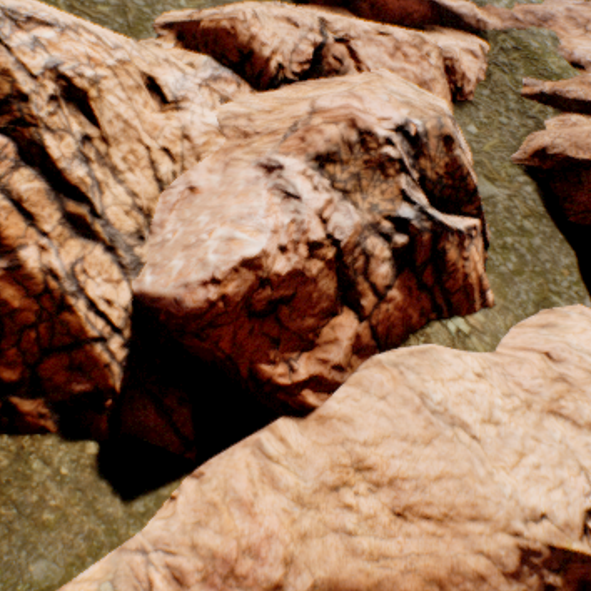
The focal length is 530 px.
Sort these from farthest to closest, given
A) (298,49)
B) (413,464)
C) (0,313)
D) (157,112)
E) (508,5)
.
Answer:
(508,5) > (298,49) > (157,112) > (413,464) > (0,313)

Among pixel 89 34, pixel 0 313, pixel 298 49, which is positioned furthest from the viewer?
pixel 298 49

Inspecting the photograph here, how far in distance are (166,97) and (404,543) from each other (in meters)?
17.9

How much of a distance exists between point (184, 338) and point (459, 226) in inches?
463

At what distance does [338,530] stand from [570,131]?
85.6 ft

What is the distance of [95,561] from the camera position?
1467cm

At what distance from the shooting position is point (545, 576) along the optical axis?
15.9 meters

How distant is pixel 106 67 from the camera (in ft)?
56.9

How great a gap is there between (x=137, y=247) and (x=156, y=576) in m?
8.98

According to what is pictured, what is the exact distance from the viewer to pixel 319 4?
32.2m

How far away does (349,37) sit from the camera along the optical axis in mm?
27283

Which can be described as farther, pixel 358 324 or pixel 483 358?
pixel 483 358

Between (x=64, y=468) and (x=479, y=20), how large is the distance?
120 feet

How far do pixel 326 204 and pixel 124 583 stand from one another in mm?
11549

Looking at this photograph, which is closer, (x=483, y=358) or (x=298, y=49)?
(x=483, y=358)

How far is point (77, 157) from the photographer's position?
15685 millimetres

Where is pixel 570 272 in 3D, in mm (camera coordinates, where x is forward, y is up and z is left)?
(26328, 1264, -13543)

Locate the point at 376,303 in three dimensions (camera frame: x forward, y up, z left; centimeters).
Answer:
(1805, -12, -271)

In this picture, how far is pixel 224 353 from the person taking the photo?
16405 mm

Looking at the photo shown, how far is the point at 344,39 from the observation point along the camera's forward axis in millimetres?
27129

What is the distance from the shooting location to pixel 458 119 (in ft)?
100

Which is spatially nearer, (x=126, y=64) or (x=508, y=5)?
(x=126, y=64)

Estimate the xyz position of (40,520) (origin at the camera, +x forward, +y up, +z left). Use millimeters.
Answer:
(14637, -5428, 6354)
